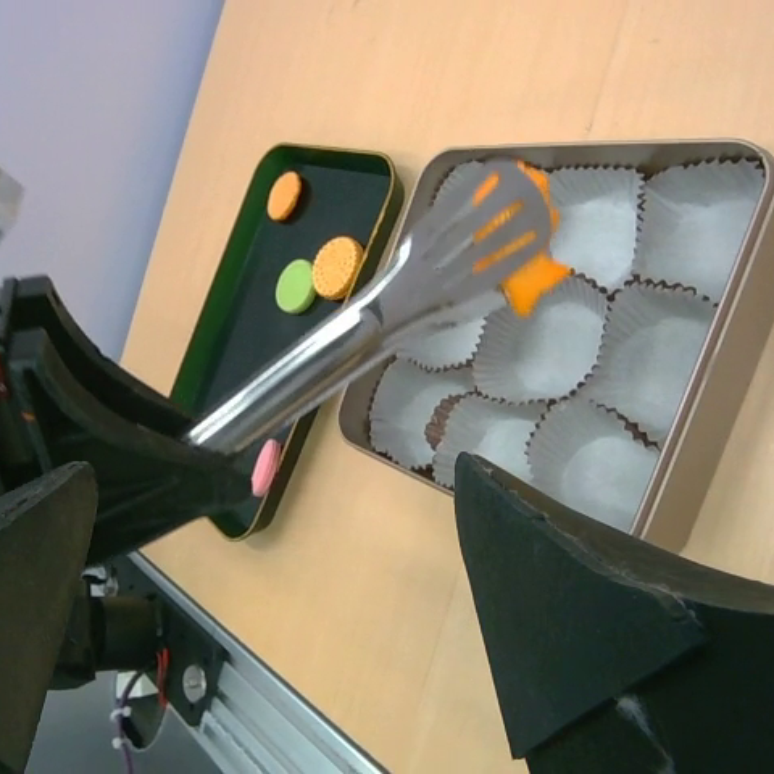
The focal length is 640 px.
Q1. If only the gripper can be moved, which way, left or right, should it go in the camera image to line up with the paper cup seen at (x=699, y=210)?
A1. right

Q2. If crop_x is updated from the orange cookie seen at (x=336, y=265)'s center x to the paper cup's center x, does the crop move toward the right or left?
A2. right

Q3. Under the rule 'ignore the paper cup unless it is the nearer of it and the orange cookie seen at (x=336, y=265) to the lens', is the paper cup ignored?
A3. no

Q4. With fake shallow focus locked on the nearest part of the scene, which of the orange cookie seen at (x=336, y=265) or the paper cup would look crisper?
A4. the paper cup

